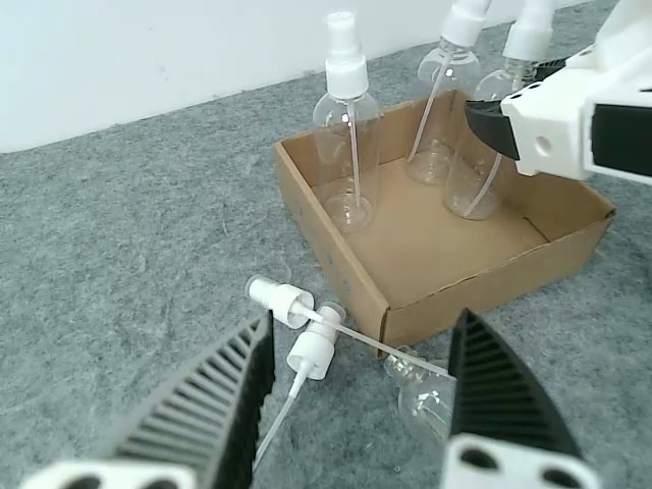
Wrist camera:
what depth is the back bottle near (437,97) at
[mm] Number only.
308
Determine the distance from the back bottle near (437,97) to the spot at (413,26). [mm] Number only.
202
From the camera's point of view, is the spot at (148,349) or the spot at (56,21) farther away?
spot at (56,21)
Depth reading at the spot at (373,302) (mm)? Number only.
226
